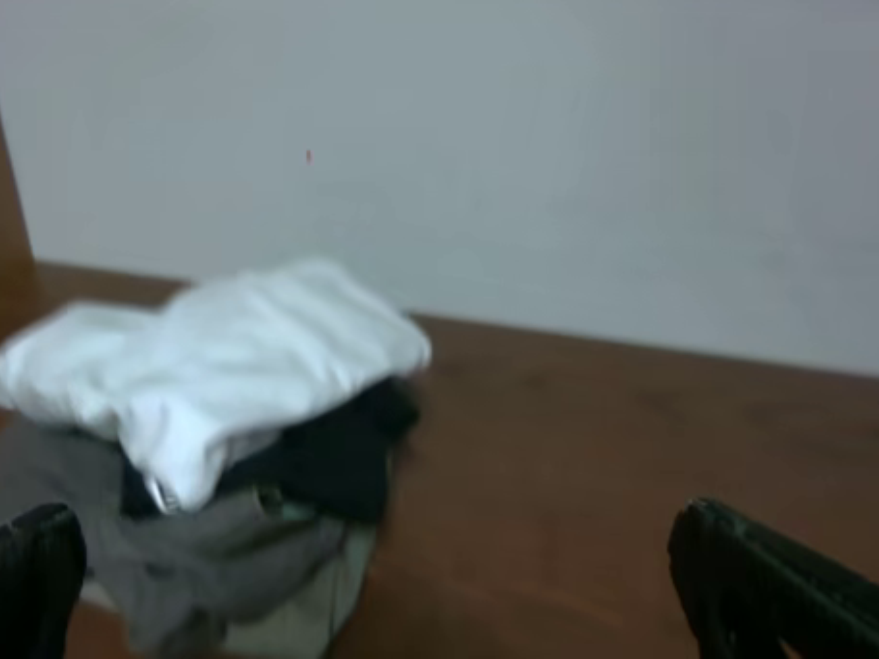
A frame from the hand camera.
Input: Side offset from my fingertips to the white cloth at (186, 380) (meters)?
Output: Left by 0.109 m.
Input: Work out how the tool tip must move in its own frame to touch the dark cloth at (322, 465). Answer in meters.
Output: Left by 0.033 m; down by 0.171 m; forward by 0.221 m.
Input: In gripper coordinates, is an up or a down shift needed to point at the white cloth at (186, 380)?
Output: Down.
